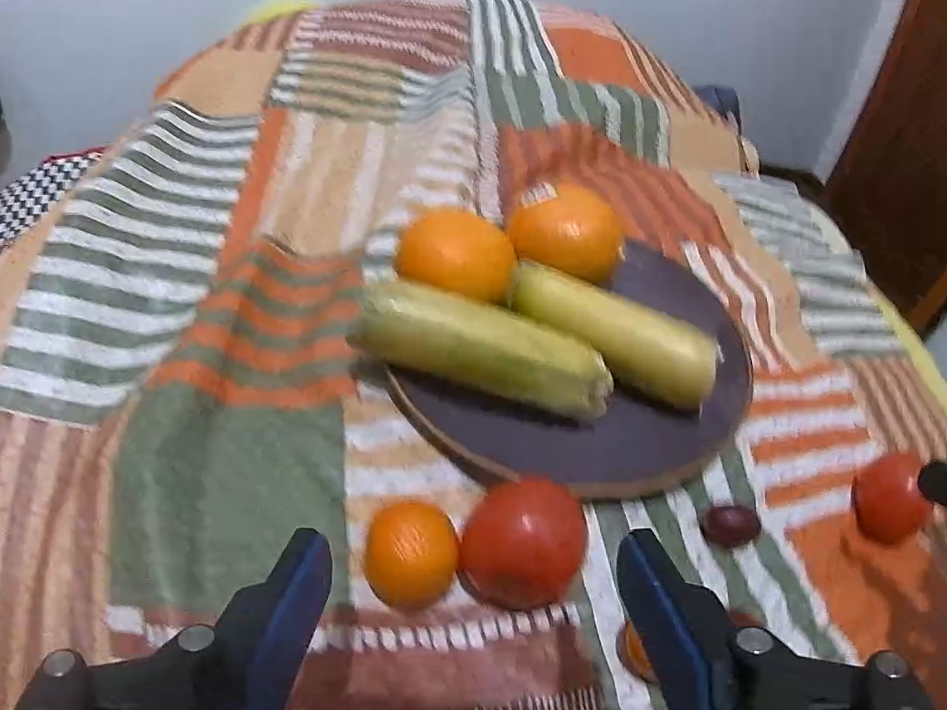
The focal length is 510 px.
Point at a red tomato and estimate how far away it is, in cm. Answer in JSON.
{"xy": [525, 538], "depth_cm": 15.9}
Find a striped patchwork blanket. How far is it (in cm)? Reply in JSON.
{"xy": [152, 396], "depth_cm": 19.9}
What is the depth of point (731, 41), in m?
1.22
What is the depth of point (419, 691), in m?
0.16
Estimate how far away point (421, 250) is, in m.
0.23
